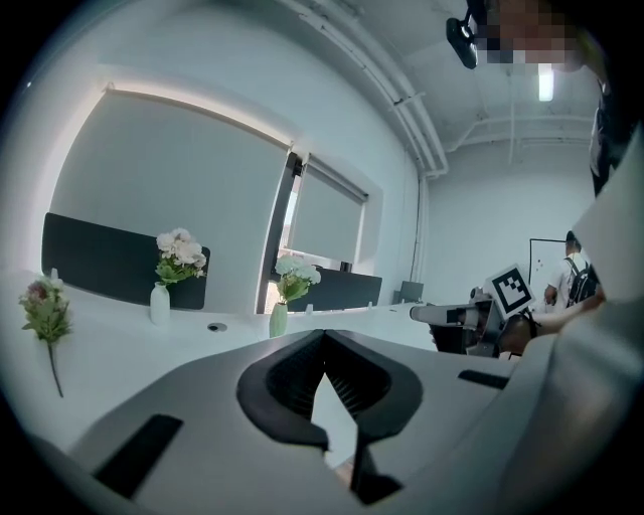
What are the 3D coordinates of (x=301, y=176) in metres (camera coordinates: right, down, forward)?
(-0.127, -0.534, 0.939)

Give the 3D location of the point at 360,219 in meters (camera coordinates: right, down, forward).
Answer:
(0.369, -0.337, 1.344)

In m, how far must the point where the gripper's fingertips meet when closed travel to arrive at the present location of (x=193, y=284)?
0.563

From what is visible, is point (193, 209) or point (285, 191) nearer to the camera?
point (193, 209)

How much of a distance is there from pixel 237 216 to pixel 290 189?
414 mm

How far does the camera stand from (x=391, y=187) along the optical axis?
1365mm

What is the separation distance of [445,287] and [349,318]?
5.865ft

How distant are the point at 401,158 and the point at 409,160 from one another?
0.275 metres

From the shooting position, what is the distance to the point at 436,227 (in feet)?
6.211

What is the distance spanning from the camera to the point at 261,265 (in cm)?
85.3

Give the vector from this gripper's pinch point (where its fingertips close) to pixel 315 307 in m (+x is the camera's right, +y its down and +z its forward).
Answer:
(-0.034, 0.212, 0.657)

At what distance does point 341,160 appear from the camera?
3.094 feet

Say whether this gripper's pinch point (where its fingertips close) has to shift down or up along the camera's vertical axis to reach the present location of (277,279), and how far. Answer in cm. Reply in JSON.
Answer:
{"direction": "down", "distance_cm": 9.2}

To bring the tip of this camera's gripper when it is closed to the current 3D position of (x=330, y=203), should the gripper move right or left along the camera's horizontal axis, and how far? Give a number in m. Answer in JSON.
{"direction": "right", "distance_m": 0.068}

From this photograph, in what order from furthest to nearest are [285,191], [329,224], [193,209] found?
[329,224] > [285,191] > [193,209]

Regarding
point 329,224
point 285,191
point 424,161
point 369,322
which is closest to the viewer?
point 369,322

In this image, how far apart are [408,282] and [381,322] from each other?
86.7 cm

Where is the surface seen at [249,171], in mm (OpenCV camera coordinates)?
(-373, -445, 691)

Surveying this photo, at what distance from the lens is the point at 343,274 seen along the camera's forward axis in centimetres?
86.5

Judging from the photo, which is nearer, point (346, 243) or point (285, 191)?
point (285, 191)

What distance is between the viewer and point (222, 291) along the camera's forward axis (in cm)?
66.2

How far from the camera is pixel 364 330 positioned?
2.123ft

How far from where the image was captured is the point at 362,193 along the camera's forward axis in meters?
1.300

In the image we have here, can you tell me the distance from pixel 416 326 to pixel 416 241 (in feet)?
4.792

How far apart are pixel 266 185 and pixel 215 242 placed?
0.399 meters

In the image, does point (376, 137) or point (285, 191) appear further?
point (376, 137)

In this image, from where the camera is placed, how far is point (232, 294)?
69.3cm
